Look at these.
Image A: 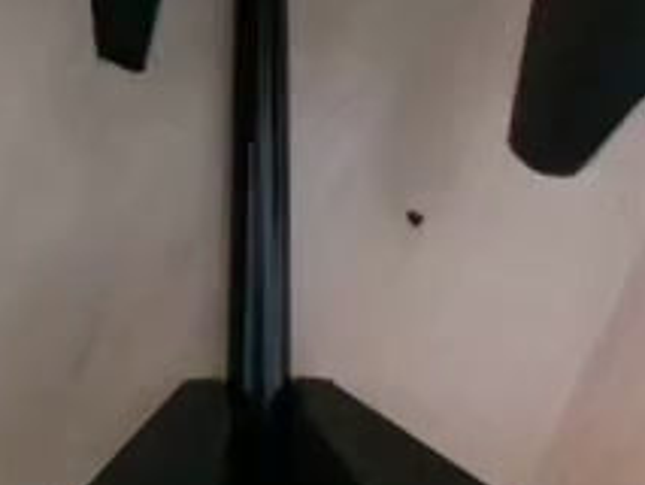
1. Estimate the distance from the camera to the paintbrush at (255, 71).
10.9 cm
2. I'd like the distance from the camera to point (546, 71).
8.8 cm
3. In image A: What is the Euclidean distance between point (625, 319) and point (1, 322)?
7.0 cm
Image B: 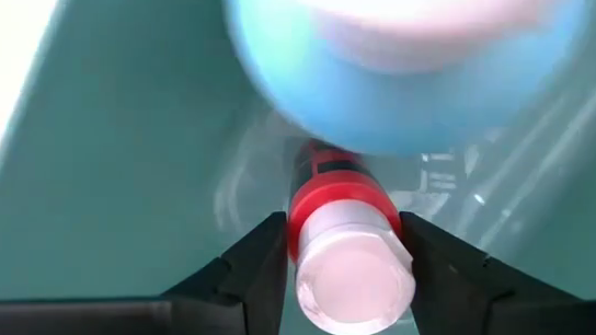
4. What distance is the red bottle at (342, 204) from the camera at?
9.0 cm
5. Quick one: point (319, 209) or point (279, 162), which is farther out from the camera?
Point (279, 162)
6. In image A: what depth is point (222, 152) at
10.8 cm
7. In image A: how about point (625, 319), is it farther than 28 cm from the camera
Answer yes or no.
No
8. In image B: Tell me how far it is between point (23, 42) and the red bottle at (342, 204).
22.8 cm
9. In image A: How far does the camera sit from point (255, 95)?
10.8 cm
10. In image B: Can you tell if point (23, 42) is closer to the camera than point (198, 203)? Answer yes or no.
No
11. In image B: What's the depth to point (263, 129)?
19.2 cm
